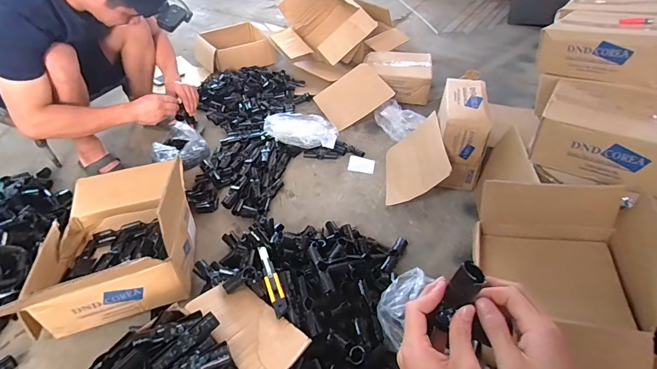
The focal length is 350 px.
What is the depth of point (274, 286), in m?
0.822
